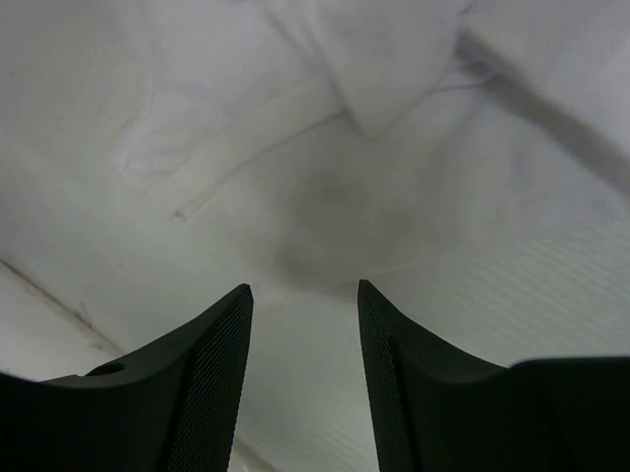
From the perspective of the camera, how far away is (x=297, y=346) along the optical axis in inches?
7.39

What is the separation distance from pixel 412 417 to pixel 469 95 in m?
0.11

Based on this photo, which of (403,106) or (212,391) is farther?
(403,106)

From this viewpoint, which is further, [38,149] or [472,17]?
[38,149]

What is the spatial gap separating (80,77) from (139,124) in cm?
4.2

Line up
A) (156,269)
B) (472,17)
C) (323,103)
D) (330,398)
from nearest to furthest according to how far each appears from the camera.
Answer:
(472,17), (323,103), (330,398), (156,269)

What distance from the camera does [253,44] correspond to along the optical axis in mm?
161

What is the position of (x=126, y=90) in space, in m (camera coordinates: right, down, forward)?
(-0.089, -0.069, 0.189)

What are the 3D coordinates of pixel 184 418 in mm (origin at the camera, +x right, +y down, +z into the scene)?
(-25, 35, 77)

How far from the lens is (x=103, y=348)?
0.24 m

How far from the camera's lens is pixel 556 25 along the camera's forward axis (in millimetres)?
123

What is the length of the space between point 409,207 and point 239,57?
0.09m

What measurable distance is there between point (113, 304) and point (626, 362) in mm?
242

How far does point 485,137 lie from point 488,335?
75 millimetres

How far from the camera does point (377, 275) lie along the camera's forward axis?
0.540 ft

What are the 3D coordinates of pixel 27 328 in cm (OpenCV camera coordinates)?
(-18.7, 6.0, 25.9)

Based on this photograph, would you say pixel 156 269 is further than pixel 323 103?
Yes

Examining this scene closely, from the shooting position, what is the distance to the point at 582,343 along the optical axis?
14.2cm

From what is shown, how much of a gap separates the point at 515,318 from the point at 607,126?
0.235 feet

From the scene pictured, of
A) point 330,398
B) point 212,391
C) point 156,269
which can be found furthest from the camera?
point 156,269

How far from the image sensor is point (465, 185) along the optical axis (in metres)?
0.14

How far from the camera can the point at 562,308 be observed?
142 millimetres

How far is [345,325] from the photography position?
176 mm
